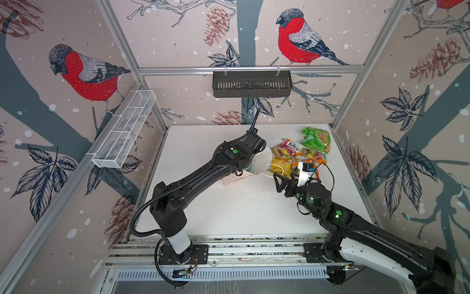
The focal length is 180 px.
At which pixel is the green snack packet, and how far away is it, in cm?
(319, 139), 104.3 cm
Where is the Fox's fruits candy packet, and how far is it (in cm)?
(288, 149), 106.2 cm
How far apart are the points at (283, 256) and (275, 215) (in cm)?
16.7
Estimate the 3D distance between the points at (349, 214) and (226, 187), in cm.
55.7
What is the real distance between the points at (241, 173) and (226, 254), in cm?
38.1
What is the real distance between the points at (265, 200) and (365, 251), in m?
0.429
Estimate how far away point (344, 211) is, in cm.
55.6
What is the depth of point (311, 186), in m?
0.571
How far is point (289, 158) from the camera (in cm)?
102.6
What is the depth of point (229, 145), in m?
0.572
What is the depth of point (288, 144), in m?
1.096
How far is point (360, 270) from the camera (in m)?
0.707
